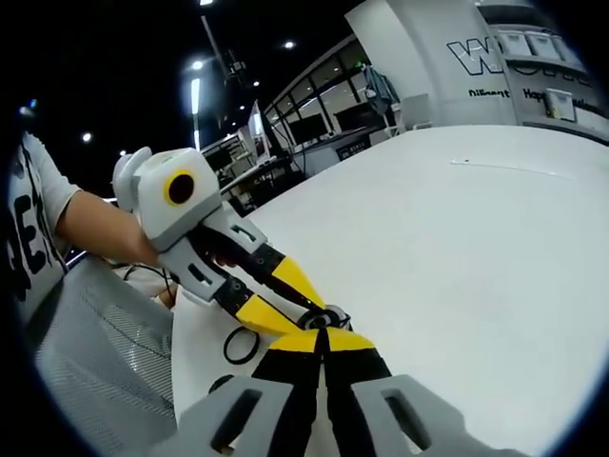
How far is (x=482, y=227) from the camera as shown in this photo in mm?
156

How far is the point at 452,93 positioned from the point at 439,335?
2225 mm

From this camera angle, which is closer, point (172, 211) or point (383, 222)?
point (172, 211)

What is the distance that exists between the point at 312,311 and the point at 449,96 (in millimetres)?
2235

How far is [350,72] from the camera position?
2.47 metres

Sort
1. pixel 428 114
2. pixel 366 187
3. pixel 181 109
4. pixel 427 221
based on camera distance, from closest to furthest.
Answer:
pixel 427 221
pixel 366 187
pixel 428 114
pixel 181 109

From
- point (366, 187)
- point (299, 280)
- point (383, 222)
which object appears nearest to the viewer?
point (299, 280)

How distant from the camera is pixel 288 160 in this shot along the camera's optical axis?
80.1cm

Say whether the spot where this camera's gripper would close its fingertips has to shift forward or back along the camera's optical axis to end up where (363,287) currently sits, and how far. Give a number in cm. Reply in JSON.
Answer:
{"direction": "forward", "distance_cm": 4.6}

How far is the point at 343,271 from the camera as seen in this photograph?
20.2 centimetres

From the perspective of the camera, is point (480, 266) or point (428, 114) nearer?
point (480, 266)

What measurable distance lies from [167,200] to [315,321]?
0.14 metres

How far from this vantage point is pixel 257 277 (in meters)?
0.16

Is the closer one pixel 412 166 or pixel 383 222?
pixel 383 222

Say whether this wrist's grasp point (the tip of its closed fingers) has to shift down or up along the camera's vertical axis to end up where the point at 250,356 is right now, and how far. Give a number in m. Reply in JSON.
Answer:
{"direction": "down", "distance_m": 0.045}

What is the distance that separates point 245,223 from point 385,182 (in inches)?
11.88

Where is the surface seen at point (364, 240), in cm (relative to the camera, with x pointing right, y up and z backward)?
(6.2, -0.8, -23.6)

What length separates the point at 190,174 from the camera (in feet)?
0.41

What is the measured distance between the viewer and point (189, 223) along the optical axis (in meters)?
0.14

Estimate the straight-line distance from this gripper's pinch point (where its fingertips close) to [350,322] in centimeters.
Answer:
3.2

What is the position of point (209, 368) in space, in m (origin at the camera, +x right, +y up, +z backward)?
(-0.100, -0.131, -0.143)

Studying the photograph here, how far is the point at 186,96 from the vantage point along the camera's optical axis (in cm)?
225.1

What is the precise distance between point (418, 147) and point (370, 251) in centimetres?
50.2

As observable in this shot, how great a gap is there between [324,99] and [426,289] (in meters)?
3.98

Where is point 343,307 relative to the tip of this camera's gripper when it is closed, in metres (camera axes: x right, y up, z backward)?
(0.021, -0.001, -0.036)

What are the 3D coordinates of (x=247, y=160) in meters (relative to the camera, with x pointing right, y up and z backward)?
(-1.265, 1.424, -3.592)

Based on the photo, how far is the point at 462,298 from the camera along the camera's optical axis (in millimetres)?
112
